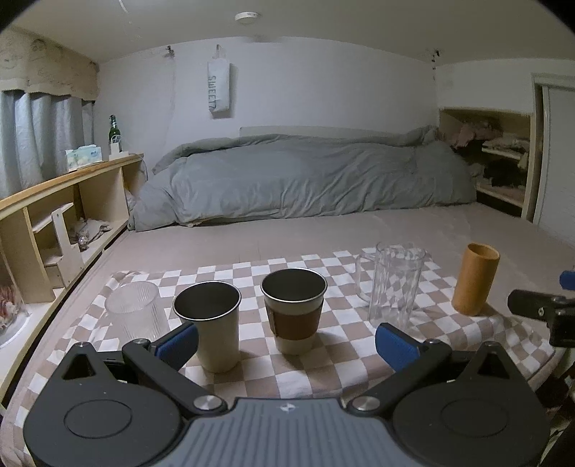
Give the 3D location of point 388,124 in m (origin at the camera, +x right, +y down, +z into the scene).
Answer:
(0.655, -0.881, 1.470)

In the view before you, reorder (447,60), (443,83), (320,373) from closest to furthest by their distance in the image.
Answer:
(320,373), (447,60), (443,83)

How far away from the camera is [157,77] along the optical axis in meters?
1.083

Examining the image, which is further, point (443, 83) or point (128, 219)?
point (443, 83)

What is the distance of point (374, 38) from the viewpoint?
3.535ft

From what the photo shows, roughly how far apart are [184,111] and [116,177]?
0.543 m

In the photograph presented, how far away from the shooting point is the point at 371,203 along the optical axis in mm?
1219

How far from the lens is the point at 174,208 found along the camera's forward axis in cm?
103.6

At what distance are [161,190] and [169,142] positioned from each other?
0.457 metres

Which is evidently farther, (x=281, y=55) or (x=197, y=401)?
(x=281, y=55)

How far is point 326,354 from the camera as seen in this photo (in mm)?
356

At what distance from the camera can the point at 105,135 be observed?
1.144 meters

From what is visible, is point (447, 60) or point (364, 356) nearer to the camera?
point (364, 356)

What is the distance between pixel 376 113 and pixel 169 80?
1.247 metres

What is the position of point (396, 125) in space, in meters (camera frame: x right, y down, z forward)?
(0.713, -0.887, 1.480)

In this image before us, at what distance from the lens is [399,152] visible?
140.7 centimetres

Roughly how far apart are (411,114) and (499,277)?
1.339 metres

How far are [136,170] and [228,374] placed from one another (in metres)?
1.377

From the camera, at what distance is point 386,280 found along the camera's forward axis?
1.178ft

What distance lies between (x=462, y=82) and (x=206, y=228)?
180.6cm

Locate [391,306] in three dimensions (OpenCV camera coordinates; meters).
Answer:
(0.158, 0.068, 0.379)

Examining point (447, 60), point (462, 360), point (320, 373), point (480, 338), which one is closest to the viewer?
point (462, 360)

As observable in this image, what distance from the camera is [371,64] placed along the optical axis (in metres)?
1.276
